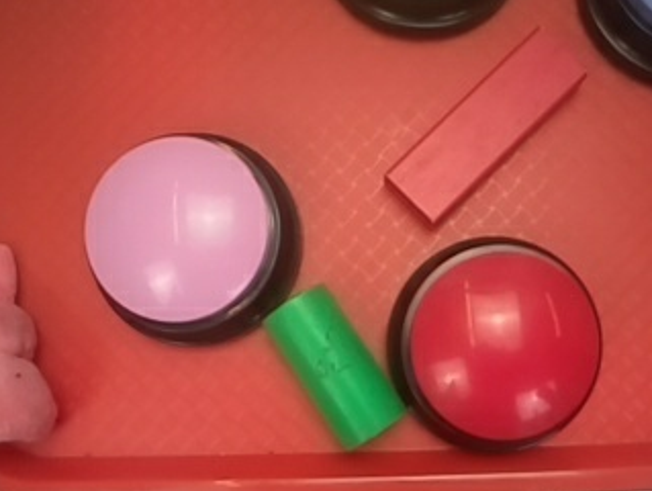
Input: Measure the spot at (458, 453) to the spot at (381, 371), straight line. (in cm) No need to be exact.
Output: Estimated: 5 cm.
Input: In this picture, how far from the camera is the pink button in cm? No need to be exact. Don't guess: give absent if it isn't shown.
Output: Roughly 26 cm.
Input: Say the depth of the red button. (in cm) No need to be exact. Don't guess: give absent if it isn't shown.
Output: Roughly 24 cm from the viewpoint.
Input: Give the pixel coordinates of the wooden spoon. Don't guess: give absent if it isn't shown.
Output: absent
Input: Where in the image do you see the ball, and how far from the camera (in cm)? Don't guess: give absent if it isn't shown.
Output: absent
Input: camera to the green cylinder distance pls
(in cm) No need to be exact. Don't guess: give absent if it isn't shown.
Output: 26 cm.
